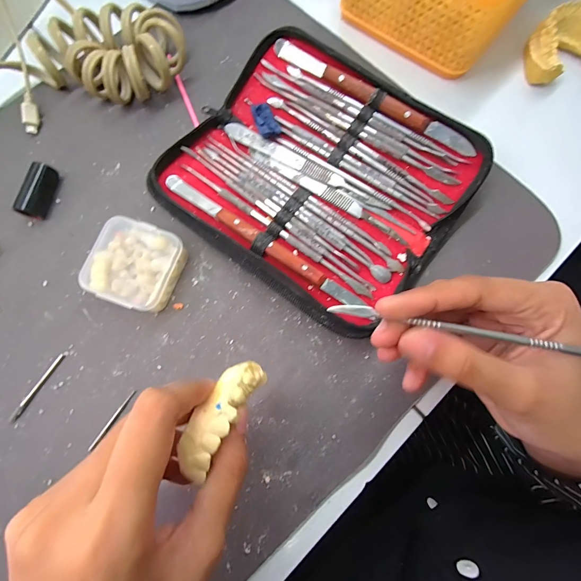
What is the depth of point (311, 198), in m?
0.210
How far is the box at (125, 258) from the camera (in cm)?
21.4
